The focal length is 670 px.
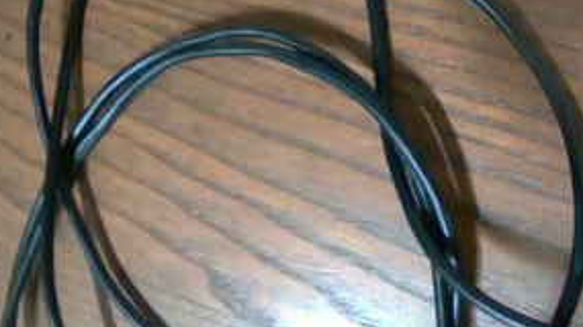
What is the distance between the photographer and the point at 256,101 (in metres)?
0.224

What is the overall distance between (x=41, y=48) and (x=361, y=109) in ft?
0.431

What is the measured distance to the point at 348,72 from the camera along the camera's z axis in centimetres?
19.8

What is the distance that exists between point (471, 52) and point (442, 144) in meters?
0.029

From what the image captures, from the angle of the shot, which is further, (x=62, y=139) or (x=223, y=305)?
(x=62, y=139)

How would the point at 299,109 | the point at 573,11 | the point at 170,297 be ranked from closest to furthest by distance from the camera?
the point at 573,11
the point at 299,109
the point at 170,297

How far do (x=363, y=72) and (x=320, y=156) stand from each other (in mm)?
30

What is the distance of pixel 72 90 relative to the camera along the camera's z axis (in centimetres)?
25.4

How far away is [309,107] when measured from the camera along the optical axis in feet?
0.710

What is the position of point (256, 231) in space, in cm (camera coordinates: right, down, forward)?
(-1.2, 2.3, 22.5)

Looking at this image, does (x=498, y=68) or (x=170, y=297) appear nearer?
(x=498, y=68)

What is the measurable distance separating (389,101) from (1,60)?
0.162m

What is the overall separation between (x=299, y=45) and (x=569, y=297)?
0.105 metres

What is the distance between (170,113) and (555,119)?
0.128 meters

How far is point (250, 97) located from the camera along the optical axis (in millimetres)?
225

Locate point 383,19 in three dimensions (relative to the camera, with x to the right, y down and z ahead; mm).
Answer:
(29, -45, 205)

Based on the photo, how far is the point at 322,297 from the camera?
0.708 feet

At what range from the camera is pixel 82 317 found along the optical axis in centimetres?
25.4

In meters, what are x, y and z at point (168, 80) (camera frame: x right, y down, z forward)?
(-0.043, -0.029, 0.237)

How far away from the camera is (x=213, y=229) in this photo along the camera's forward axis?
23.1cm

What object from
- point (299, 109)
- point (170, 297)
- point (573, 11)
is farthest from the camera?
point (170, 297)

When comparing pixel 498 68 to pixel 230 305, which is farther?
pixel 230 305

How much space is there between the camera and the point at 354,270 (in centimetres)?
21.1
